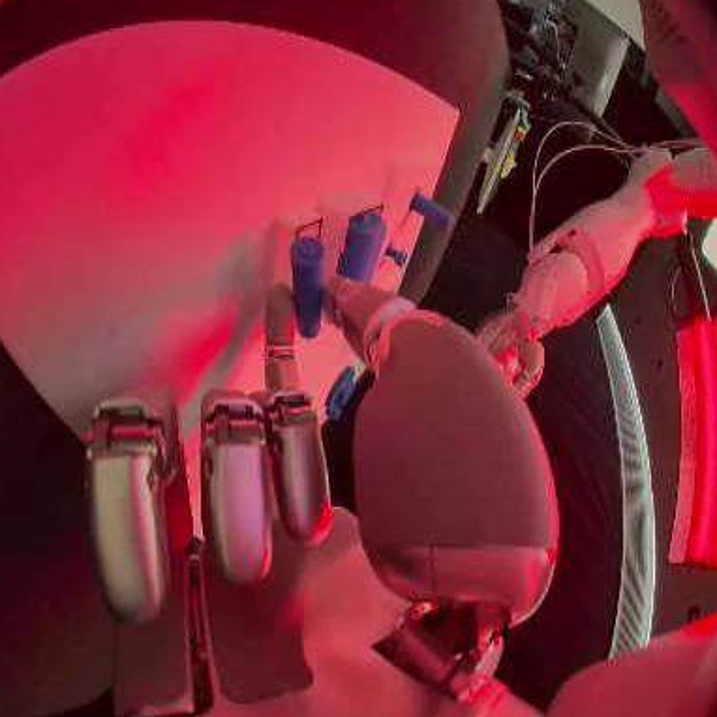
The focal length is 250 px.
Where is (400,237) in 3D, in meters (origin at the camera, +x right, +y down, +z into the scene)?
(0.048, -0.107, 0.268)

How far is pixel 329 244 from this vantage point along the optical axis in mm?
132

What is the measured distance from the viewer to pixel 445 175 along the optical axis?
0.326m

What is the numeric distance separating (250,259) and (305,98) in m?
0.063

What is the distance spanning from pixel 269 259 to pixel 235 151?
1.97 inches

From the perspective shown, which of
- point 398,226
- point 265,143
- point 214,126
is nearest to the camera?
point 214,126

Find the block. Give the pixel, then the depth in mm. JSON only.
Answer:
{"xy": [340, 395], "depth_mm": 361}

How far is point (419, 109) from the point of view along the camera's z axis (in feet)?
0.540

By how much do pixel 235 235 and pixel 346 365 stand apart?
0.868ft

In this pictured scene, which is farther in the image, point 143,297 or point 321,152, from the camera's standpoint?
point 321,152

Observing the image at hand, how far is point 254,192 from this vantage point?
90 millimetres

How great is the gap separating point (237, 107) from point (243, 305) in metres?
0.074

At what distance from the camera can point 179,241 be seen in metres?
0.071

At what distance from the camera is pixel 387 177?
0.177 meters

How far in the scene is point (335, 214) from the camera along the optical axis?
0.121 metres

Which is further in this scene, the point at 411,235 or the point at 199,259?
the point at 411,235

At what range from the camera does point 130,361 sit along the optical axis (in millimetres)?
72

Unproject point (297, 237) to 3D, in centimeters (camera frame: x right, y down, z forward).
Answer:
(-2.7, -4.5, 10.9)
